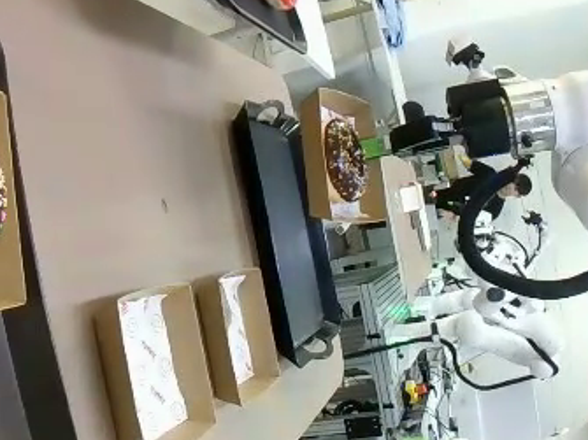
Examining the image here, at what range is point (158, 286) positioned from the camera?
23.94 inches

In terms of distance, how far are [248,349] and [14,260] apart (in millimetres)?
446

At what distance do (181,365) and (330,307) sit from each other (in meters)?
0.538

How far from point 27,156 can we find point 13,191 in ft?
0.290

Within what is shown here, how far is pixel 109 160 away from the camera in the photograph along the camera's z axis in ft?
1.867

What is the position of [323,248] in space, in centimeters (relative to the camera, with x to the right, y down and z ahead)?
(5.3, 4.9, 112.4)

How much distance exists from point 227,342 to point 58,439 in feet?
0.924

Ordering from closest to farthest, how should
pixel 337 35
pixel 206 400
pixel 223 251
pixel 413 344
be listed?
pixel 206 400 → pixel 223 251 → pixel 413 344 → pixel 337 35

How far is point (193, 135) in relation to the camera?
2.487 ft

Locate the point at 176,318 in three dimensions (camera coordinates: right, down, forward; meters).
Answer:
(-0.117, 0.097, 0.617)

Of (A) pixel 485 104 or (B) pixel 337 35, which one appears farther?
(B) pixel 337 35

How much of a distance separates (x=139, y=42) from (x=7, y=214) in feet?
1.152

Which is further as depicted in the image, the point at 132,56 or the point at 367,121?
the point at 367,121

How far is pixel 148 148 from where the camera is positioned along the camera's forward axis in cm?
64.3

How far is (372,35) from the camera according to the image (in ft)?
13.250

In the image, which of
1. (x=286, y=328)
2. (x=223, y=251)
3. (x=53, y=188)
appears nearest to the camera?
(x=53, y=188)

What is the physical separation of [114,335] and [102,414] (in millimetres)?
67

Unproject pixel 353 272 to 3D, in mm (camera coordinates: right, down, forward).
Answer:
(274, 239, 2896)

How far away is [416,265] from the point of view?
2765 mm

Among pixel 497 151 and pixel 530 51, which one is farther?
pixel 530 51

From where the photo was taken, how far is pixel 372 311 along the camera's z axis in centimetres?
257.0

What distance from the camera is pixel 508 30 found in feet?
14.178

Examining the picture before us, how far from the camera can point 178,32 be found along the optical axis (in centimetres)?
77.1
